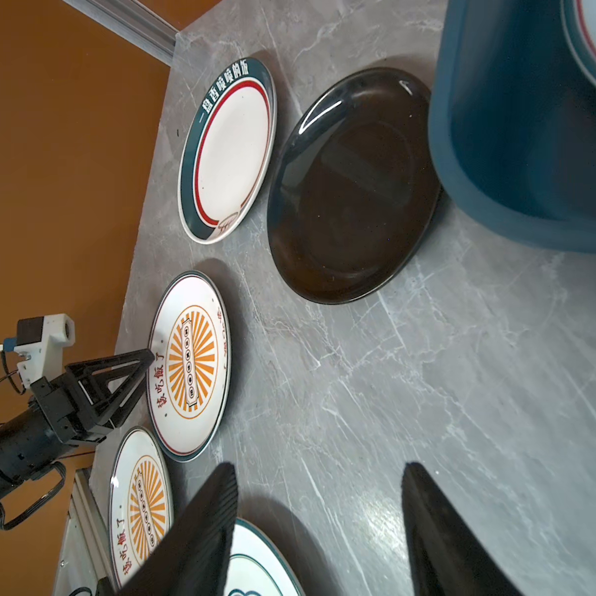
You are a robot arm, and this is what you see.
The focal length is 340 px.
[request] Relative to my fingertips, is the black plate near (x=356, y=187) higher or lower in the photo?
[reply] higher
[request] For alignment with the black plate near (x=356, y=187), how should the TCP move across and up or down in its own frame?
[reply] right 3.1 cm, then up 4.0 cm
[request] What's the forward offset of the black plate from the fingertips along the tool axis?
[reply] 18.2 cm
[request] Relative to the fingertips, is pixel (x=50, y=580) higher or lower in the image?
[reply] lower
